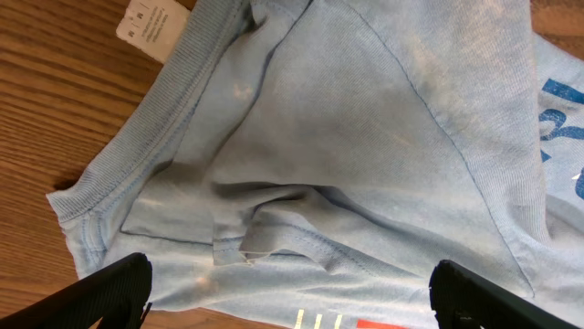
- After a vertical flip of this frame, where would the white label @ (152,24) appear: right or left?
- Left
- If you stood behind the camera looking the way it points, which hand would be on the side of the white label @ (152,24): left or right?
- Left
